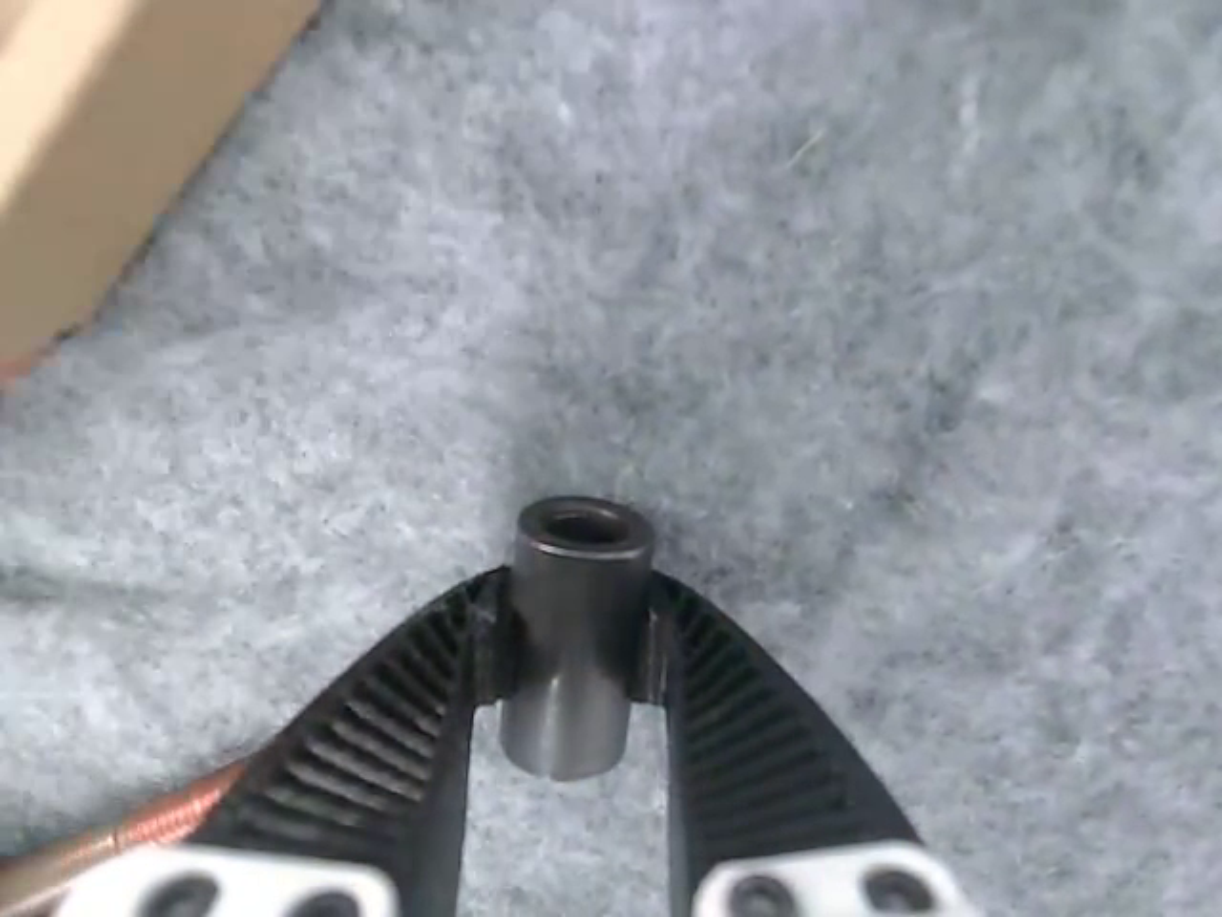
> Please work out how wide the dark sleeve at pixel [577, 631] is.
Options: 1.0in | 2.0in
1.0in
> The dark sleeve at pixel [577, 631] — real length?
Options: 0.9in | 1.5in | 0.6in | 0.3in
1.5in
> Distance of the dark sleeve at pixel [577, 631] from the lens?
Options: 4.2in | 2.6in
4.2in
